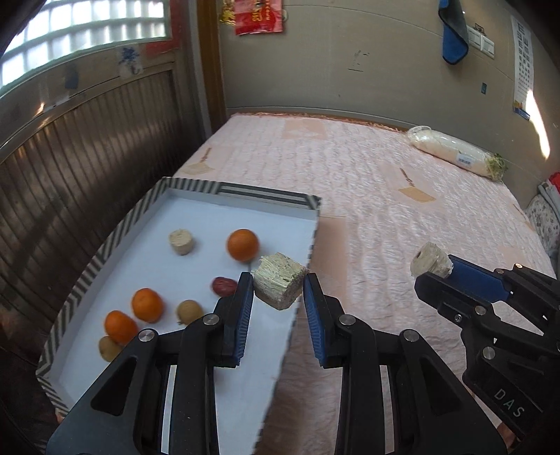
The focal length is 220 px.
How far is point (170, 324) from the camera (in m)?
0.168
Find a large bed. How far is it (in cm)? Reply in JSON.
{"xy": [402, 195], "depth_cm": 30.2}
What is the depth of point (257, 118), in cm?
55.0
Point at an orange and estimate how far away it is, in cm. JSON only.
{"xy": [243, 245], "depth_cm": 20.0}
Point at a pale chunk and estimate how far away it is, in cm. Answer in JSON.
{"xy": [279, 285], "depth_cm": 11.0}
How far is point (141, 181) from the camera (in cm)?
43.0
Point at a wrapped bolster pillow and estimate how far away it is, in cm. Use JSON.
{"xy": [455, 155], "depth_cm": 36.9}
